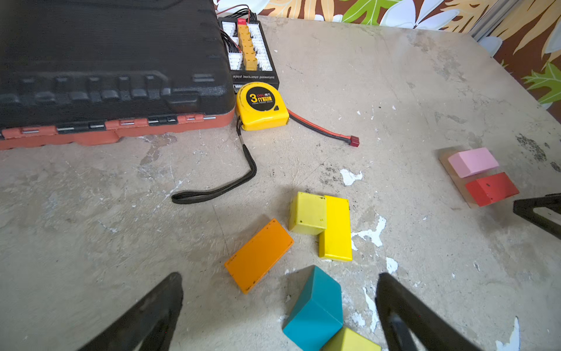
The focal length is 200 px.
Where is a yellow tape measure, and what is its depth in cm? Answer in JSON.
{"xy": [260, 104], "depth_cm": 23.2}
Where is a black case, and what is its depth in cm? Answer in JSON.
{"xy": [98, 60], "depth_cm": 17.1}
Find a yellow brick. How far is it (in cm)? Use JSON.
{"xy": [347, 340], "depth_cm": 14.2}
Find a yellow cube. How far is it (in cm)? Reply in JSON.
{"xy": [308, 206], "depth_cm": 18.3}
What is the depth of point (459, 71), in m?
0.43
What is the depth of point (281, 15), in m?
0.41
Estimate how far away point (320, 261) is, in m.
0.19
